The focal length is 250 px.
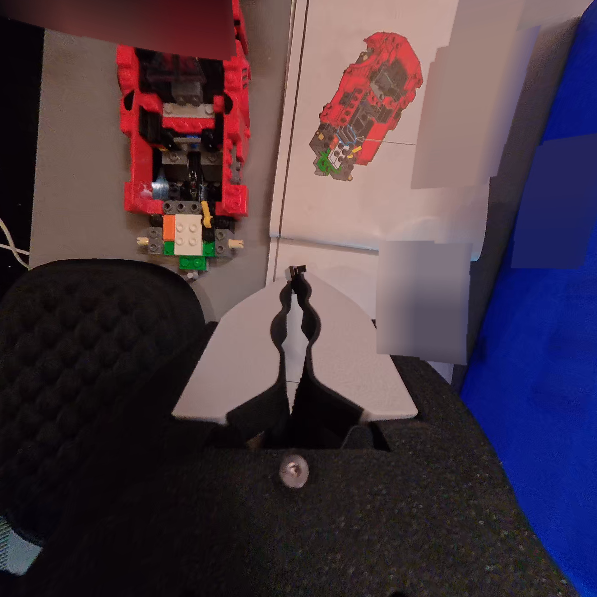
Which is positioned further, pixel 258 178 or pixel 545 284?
pixel 258 178

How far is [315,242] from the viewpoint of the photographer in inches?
6.21

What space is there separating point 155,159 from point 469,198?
198 millimetres

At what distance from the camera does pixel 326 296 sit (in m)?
0.109

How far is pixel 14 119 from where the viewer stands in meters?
0.164

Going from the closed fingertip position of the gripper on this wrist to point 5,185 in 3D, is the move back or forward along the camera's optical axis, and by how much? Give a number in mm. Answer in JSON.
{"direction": "forward", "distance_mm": 21}

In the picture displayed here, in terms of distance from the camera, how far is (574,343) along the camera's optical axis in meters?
0.097

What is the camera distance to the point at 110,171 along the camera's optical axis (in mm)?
163

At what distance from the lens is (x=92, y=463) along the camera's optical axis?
0.054 meters

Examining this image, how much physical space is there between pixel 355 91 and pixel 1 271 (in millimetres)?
260

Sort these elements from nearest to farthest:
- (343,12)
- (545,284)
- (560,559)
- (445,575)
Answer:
1. (445,575)
2. (560,559)
3. (545,284)
4. (343,12)

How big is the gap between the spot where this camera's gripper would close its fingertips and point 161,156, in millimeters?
119

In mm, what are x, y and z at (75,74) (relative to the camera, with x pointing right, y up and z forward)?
(-143, 144, 161)

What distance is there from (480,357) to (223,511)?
0.163m

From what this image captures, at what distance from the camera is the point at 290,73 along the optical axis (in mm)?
155

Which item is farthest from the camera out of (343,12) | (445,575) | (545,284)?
(343,12)

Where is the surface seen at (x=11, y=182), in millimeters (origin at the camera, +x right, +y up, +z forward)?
(-189, 77, 165)

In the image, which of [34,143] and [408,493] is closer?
[408,493]

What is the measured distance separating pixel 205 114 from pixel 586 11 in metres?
0.231

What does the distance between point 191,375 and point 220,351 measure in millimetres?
11

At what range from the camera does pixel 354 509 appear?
45 mm

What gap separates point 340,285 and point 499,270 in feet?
0.331

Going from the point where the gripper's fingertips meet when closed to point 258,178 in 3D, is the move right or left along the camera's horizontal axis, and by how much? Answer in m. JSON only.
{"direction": "left", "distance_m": 0.025}

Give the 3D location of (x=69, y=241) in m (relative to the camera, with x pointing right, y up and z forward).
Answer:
(-0.151, 0.038, 0.165)

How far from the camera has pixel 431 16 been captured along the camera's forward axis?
0.501ft

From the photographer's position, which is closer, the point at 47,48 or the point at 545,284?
the point at 545,284

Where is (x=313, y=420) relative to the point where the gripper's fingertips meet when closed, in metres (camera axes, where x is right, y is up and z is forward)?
(0.011, -0.087, 0.016)
